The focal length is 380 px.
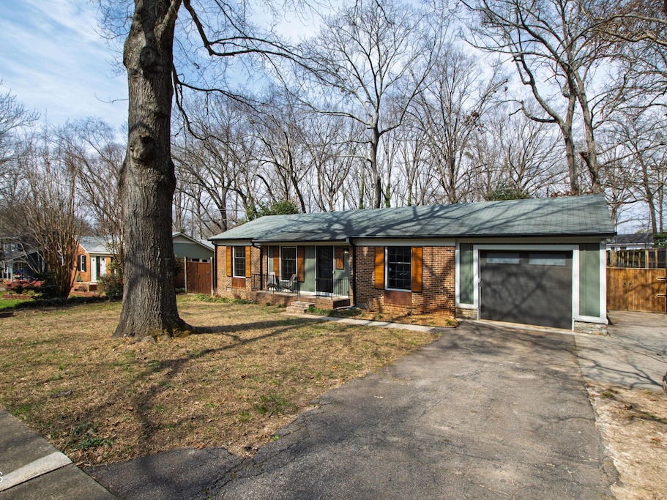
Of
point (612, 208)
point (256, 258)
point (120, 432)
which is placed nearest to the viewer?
point (120, 432)

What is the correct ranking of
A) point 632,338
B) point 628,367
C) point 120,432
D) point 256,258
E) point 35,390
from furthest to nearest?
point 256,258 → point 632,338 → point 628,367 → point 35,390 → point 120,432

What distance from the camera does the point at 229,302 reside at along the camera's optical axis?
1666 cm

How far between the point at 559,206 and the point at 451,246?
12.2ft

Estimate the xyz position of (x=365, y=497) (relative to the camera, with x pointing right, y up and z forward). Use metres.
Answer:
(0.26, -1.96, 2.99)

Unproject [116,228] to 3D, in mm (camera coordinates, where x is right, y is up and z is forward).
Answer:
(-10351, 1052, 18191)

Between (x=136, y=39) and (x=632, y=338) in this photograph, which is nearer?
(x=136, y=39)

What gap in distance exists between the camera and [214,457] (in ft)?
11.7

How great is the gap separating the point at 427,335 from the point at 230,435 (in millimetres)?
6562

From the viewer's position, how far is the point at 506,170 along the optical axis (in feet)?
94.9

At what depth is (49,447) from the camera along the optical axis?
3.64 metres

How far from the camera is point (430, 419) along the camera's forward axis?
4.55 metres

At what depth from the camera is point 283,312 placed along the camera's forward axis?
44.3 feet

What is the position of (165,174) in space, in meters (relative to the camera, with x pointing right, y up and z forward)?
(-3.42, 1.54, 7.78)

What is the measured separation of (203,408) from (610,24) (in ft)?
29.1

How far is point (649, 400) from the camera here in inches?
205

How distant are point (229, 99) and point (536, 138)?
2617cm

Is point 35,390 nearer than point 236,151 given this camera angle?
Yes

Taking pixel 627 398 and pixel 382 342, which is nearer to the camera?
pixel 627 398

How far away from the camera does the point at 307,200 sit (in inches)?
1369

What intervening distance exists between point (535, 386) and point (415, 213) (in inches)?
389

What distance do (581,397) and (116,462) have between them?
5837mm

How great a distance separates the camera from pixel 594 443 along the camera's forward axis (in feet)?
13.2
